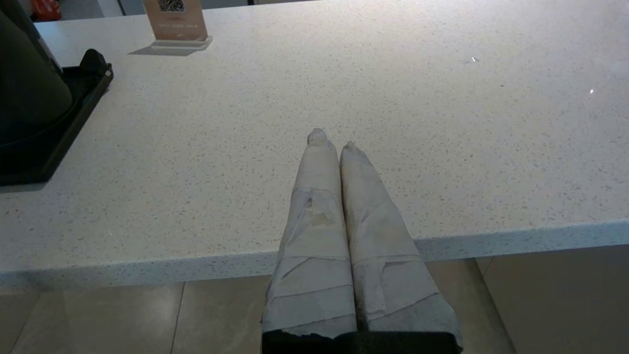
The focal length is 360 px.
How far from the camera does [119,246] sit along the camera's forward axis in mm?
322

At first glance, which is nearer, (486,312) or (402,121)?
(402,121)

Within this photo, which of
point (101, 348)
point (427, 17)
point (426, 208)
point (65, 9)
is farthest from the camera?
point (65, 9)

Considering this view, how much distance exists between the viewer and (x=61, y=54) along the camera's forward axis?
605mm

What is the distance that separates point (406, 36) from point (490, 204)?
358 millimetres

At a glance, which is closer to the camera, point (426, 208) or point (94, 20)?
point (426, 208)

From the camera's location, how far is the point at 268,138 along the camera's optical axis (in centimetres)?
42.2

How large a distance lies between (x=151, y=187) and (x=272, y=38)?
0.357 m

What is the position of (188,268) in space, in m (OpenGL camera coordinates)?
(-0.113, -0.082, -0.318)

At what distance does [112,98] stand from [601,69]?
2.243 ft

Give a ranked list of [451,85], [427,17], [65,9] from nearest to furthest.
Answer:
[451,85]
[427,17]
[65,9]

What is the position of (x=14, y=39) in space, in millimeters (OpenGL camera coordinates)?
(-324, 148, -377)

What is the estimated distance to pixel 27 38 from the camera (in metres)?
0.393

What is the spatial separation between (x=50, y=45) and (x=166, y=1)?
0.249 m

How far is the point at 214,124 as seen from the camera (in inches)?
17.57

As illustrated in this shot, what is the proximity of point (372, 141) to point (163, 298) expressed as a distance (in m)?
1.041

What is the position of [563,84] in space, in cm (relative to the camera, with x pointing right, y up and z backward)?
(32.9, 12.2, -47.4)

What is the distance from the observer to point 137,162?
40.3cm

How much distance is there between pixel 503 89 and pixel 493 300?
2.446 feet

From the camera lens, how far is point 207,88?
1.665ft

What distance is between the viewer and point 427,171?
37.3 cm

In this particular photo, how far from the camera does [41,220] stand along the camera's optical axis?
34.8 centimetres

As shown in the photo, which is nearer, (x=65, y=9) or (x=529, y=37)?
(x=529, y=37)
